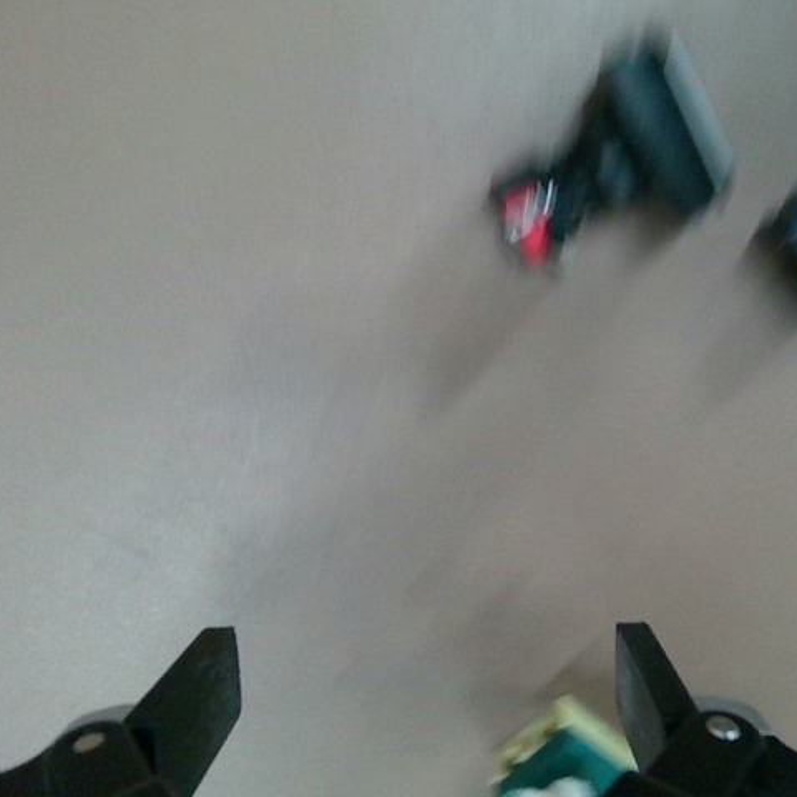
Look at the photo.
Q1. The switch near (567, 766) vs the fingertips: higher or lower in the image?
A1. In the image, the switch near (567, 766) appears lower than the fingertips.

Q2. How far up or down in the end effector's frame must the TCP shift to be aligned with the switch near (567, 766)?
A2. It's 8.9 cm down in the gripper's frame.

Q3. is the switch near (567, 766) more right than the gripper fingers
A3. Yep

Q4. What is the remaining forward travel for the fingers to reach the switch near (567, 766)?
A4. 7.0 cm ahead.

